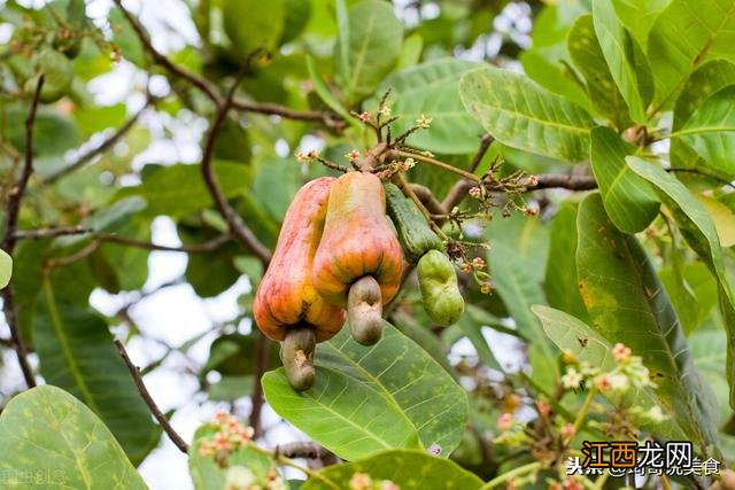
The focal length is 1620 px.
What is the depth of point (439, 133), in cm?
98.9
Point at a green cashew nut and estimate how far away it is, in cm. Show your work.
Position in the image: (440, 288)
Endpoints: (430, 250), (449, 325)
Apparent size = sqrt((449 - 430)^2 + (325 - 250)^2) = 77 px
True size: about 3.6 cm
Distance = focal length * true size / apparent size = 1620 * 3.6 / 77 = 75.7 cm
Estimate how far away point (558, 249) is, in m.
1.021
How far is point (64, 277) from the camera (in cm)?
115.1
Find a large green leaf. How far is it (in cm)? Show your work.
Position in the image: (641, 318)
Endpoints: (581, 203), (710, 442)
Apparent size = sqrt((710 - 581)^2 + (442 - 203)^2) = 272 px
True size: about 14.5 cm
Distance = focal length * true size / apparent size = 1620 * 14.5 / 272 = 86.4 cm
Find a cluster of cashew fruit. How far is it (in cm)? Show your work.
Position in the image: (341, 270)
Endpoints: (275, 339), (401, 196)
Apparent size = sqrt((401 - 275)^2 + (339 - 196)^2) = 191 px
True size: about 9.0 cm
Distance = focal length * true size / apparent size = 1620 * 9.0 / 191 = 76.3 cm
